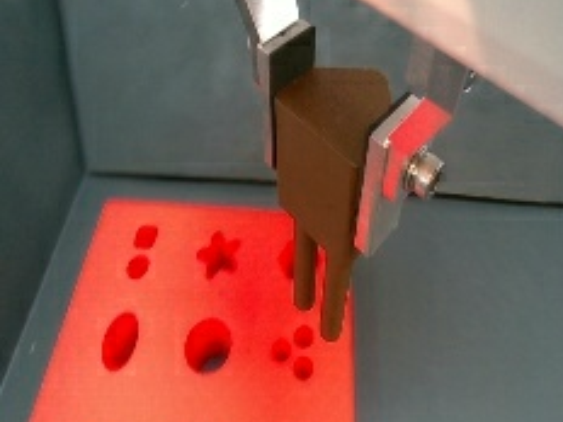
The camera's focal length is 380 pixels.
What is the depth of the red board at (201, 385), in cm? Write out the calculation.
Real size ≈ 22.8 cm
Opposite edges: (42, 385), (353, 385)
Size in pixels = 353 - 42 = 311 px
Distance from the camera = focal length · real size / size in pixels = 380 · 22.8 / 311 = 27.9 cm
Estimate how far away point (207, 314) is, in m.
0.306
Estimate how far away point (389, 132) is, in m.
0.103
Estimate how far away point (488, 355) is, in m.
0.353
